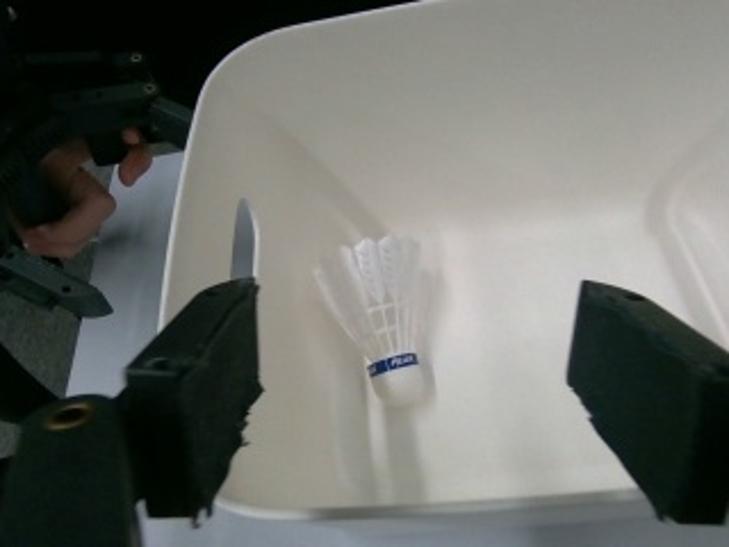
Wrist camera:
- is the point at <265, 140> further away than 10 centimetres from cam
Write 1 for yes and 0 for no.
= 1
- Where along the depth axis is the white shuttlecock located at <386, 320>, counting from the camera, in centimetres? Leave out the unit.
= 24.2
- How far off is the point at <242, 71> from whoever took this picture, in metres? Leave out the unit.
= 0.196
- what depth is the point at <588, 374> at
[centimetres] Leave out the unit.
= 9.5
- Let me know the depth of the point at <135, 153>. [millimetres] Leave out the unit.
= 274
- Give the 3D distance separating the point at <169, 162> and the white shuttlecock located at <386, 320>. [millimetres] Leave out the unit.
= 238
